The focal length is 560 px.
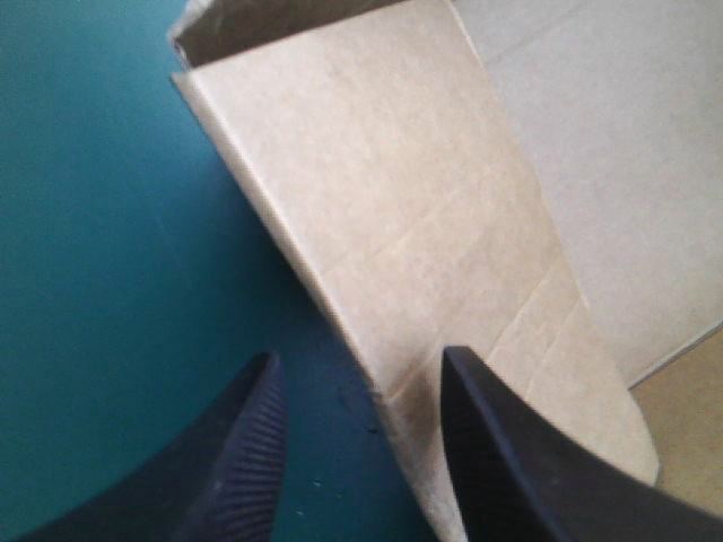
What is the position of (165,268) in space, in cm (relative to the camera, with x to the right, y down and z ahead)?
(-7.7, 1.0, 22.5)

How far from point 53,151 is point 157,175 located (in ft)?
0.129

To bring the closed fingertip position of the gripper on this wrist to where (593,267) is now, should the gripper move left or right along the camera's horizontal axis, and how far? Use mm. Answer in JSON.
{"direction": "right", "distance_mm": 98}

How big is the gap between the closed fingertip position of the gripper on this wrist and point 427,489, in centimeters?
2.7

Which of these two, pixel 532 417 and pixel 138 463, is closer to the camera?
pixel 532 417

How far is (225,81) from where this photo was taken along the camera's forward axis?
0.109m

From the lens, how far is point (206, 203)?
0.737ft

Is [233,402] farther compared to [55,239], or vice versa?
[55,239]

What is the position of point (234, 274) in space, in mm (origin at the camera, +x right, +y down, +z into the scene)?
(-50, 13, 227)

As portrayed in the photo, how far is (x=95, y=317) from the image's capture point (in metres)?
0.223

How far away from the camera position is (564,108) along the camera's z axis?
9.07 inches

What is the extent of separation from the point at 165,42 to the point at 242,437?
183 mm

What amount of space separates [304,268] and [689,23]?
0.214 metres

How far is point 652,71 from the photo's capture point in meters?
0.234

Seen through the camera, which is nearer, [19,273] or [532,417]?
[532,417]

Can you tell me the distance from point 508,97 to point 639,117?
2.26 inches

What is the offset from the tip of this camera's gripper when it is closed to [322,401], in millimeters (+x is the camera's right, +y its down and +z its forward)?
(-16, 35, 114)

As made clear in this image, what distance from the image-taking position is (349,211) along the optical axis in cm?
12.7

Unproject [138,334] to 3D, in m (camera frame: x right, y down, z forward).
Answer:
(-0.087, 0.037, 0.225)

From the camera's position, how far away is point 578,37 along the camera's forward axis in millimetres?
230

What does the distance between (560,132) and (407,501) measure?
0.552 ft

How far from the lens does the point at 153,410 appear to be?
227 millimetres

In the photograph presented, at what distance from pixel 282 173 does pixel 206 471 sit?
6.0cm

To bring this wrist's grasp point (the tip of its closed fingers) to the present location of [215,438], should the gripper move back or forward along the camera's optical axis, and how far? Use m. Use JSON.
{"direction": "back", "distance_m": 0.037}

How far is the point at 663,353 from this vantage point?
0.244m
